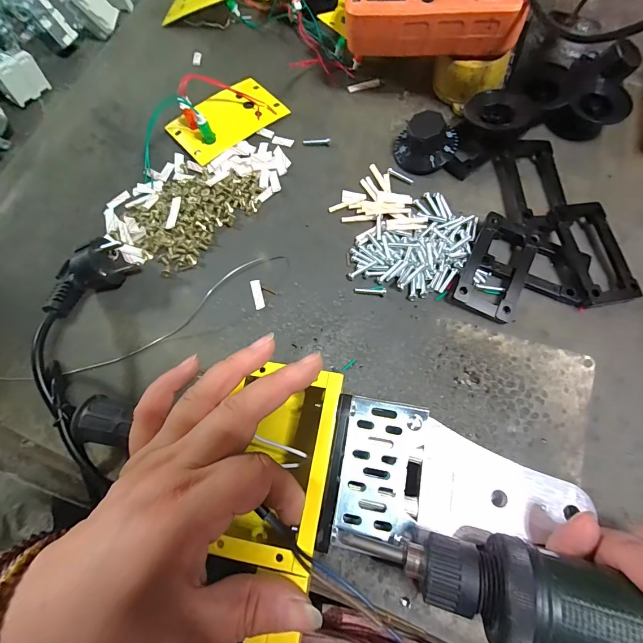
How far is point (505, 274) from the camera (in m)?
0.24
